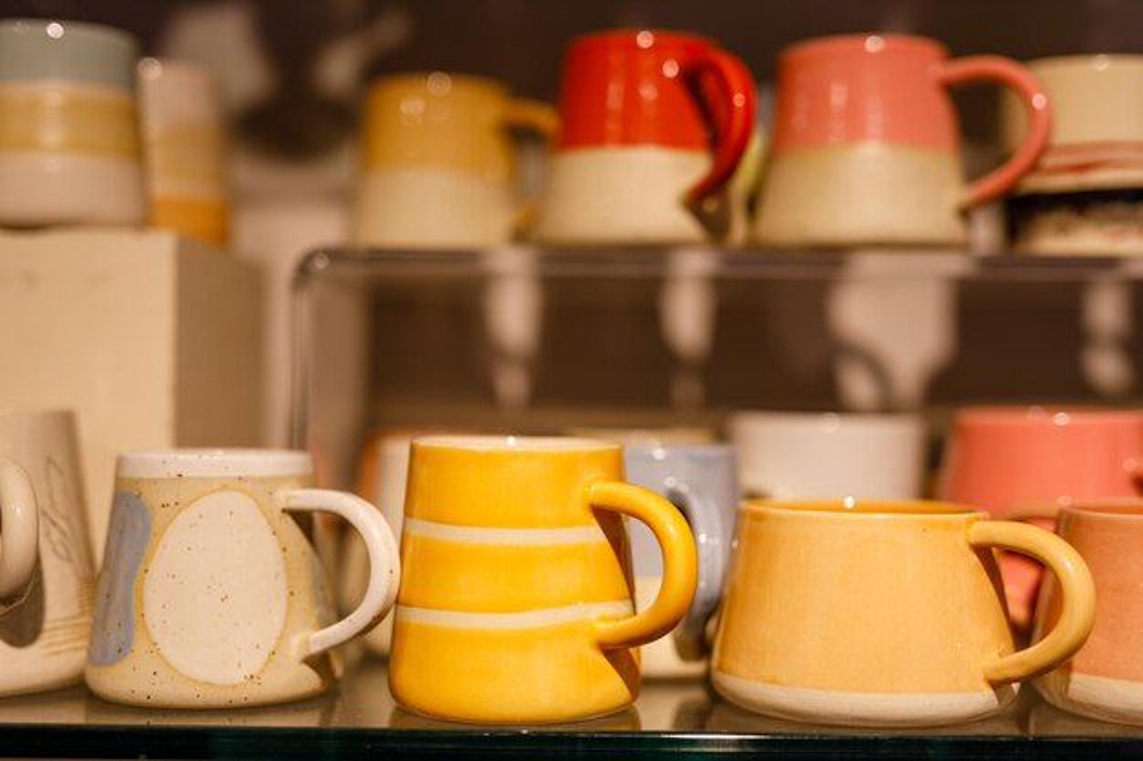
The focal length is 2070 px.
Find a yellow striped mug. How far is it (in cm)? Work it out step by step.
Pixel: (528, 579)
Opposite edges: (470, 721), (583, 440)
Apparent size = sqrt((583 - 470)**2 + (721 - 440)**2) = 303 px
Actual size ~ 10.8 cm
Distance = focal length * actual size / apparent size = 2070 * 10.8 / 303 = 73.8 cm
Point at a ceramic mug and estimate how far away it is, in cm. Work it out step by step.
Pixel: (882, 614)
Opposite edges: (722, 617), (1094, 603)
Apparent size = sqrt((1094 - 722)**2 + (617 - 603)**2) = 372 px
Actual size ~ 13.3 cm
Distance = focal length * actual size / apparent size = 2070 * 13.3 / 372 = 74.0 cm
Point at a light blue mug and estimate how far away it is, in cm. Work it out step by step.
Pixel: (709, 528)
Opposite edges: (678, 676), (689, 444)
Apparent size = sqrt((689 - 678)**2 + (676 - 444)**2) = 232 px
Actual size ~ 9.3 cm
Distance = focal length * actual size / apparent size = 2070 * 9.3 / 232 = 83.0 cm
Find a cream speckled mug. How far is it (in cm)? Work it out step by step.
Pixel: (225, 581)
Opposite edges: (90, 646), (378, 515)
Apparent size = sqrt((378 - 90)**2 + (646 - 515)**2) = 316 px
Actual size ~ 11.6 cm
Distance = focal length * actual size / apparent size = 2070 * 11.6 / 316 = 76.0 cm
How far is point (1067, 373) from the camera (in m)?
1.072
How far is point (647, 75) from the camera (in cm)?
89.7
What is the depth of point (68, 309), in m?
0.870
